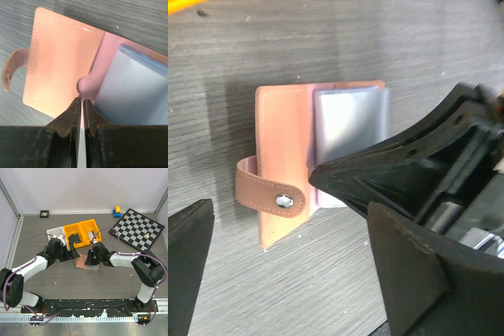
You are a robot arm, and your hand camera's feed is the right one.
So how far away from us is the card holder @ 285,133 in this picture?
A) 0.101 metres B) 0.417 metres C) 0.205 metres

C

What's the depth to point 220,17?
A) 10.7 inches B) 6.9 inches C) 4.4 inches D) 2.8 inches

B

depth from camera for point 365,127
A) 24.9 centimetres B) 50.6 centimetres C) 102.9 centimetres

A

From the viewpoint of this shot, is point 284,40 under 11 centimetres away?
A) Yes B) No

B

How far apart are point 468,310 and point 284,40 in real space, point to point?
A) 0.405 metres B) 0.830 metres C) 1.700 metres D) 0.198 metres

D

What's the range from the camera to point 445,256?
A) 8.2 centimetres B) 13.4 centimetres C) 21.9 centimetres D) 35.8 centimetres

A

